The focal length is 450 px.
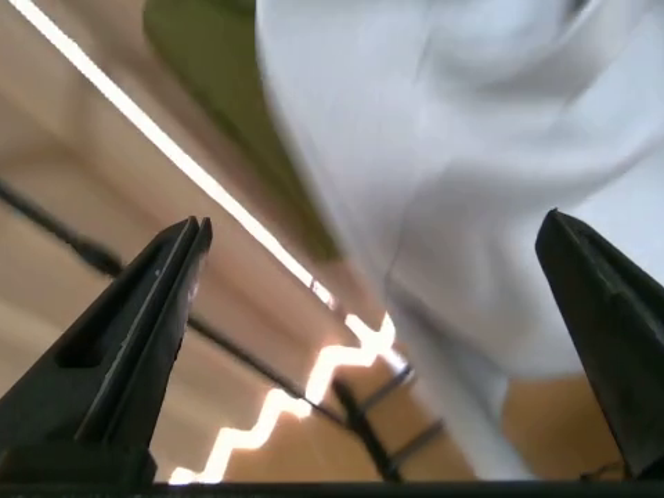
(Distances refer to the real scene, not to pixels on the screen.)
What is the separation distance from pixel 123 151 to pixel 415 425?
0.845 metres

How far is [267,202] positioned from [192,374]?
1.511 ft

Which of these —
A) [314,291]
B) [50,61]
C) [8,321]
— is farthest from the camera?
[314,291]

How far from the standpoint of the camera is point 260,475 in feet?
3.925

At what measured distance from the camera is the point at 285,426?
1230 millimetres

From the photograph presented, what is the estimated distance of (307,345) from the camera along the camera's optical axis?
1122 mm

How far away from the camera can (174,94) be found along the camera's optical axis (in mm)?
669

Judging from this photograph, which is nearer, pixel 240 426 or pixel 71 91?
pixel 71 91

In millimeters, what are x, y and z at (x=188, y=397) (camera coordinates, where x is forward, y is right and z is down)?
(1073, -343, 357)

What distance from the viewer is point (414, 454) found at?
101.3 cm

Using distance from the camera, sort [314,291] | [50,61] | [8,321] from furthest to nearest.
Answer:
[314,291], [8,321], [50,61]

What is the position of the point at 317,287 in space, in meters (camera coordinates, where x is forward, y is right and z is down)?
(1.016, -0.033, 0.086)

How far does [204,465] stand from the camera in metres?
1.264

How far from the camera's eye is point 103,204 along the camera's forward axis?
71.8 cm

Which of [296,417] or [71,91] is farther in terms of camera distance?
[296,417]

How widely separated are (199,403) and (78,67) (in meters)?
0.800

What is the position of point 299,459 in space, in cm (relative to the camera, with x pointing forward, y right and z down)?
(115.6, -8.4, 54.8)

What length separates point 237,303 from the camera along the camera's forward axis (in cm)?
95.6

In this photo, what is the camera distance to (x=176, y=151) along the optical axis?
73.3 cm

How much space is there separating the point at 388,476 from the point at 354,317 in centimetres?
37.5

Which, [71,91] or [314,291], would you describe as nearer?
[71,91]

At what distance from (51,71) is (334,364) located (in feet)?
3.013

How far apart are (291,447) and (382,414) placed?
278 mm
